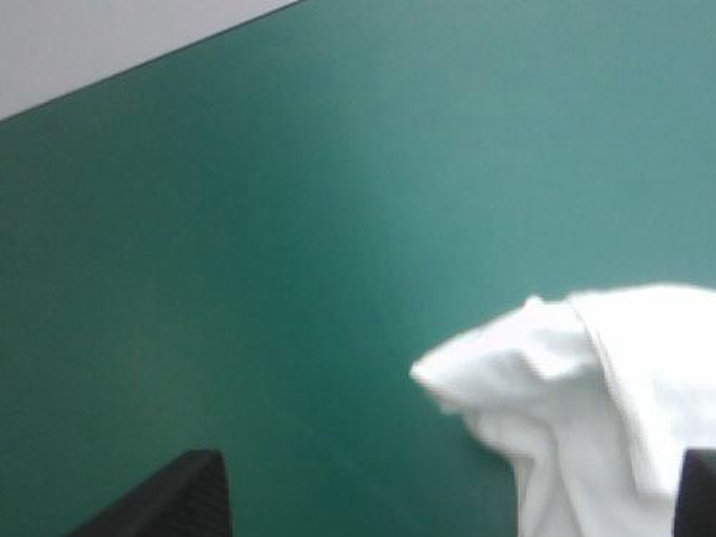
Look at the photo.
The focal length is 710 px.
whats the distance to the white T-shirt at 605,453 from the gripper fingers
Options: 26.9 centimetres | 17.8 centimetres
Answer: 17.8 centimetres
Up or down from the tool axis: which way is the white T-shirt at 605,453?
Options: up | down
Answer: down
